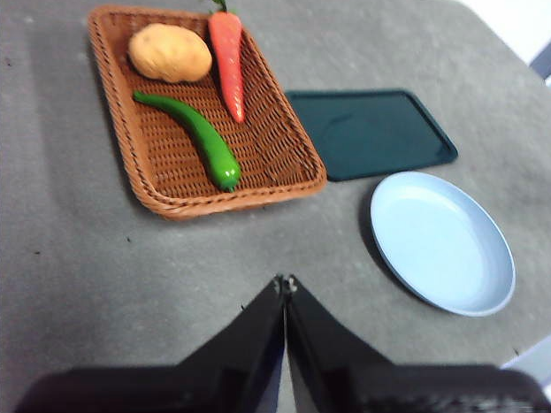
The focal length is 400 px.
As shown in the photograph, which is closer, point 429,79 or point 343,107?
point 343,107

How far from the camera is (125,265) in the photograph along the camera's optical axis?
362mm

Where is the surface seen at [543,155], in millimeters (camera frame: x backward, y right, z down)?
(-734, 495, -95)

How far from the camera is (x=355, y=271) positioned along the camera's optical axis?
1.456 ft

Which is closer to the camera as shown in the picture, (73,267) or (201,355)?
(201,355)

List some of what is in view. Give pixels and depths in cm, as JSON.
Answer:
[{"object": "dark rectangular flat tray", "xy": [371, 132], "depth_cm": 59.4}, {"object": "round orange-yellow fruit", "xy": [170, 52], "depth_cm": 45.3}, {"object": "brown woven wicker basket", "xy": [115, 102], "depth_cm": 38.3}]

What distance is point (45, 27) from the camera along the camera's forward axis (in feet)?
1.633

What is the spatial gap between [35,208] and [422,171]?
486 millimetres

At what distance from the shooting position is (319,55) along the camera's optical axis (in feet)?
2.213

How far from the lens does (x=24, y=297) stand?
321 mm

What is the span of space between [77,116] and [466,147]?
575 mm

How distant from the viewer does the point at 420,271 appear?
1.551 ft

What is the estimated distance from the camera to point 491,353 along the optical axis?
44.1cm

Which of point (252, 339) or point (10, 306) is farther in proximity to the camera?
point (10, 306)

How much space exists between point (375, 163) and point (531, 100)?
20.86 inches

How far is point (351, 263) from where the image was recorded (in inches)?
17.67

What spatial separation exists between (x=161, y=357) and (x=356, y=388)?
1.019 ft

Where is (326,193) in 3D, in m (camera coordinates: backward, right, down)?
(-0.498, 0.064, -0.017)
